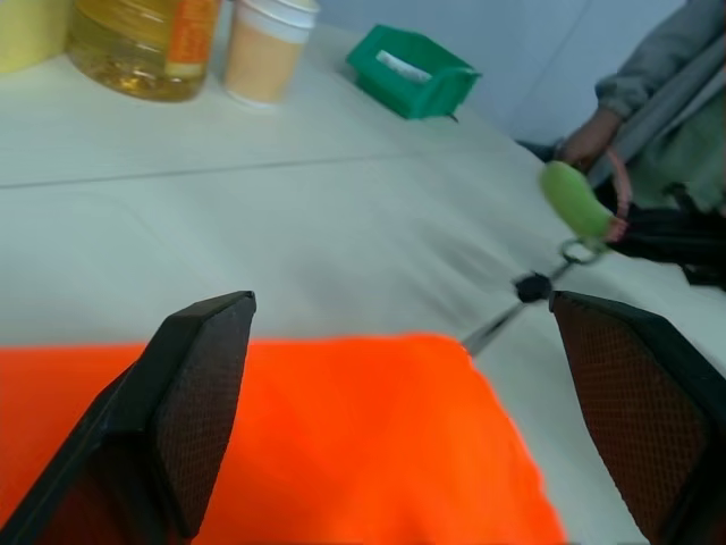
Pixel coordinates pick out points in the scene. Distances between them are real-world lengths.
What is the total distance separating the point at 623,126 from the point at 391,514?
0.95 metres

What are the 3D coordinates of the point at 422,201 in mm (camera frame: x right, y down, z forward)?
(56, -69, 424)

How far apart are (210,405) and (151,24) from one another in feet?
1.12

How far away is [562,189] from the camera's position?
267mm

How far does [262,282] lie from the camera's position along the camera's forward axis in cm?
25.0

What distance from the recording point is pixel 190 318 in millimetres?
76

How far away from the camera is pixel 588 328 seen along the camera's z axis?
8.8cm

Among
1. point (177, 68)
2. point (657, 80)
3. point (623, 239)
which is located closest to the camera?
point (623, 239)

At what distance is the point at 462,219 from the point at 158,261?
288 millimetres

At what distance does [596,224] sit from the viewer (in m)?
0.26

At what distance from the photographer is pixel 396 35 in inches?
25.16

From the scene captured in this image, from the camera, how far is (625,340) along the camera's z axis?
0.245 feet

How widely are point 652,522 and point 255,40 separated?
0.42 m

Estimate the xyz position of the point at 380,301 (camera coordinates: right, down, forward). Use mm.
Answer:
(11, 17, 284)

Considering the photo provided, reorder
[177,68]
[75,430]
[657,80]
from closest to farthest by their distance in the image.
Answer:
[75,430] < [177,68] < [657,80]

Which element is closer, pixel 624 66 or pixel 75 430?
pixel 75 430

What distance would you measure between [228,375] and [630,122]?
1000 millimetres

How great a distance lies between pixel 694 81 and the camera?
2.659 ft

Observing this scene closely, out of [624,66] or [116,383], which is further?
[624,66]

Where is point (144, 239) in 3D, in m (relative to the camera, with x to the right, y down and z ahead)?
(-0.116, -0.019, 0.236)

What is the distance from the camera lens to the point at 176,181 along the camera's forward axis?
28.7 centimetres

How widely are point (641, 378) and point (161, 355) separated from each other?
74 millimetres
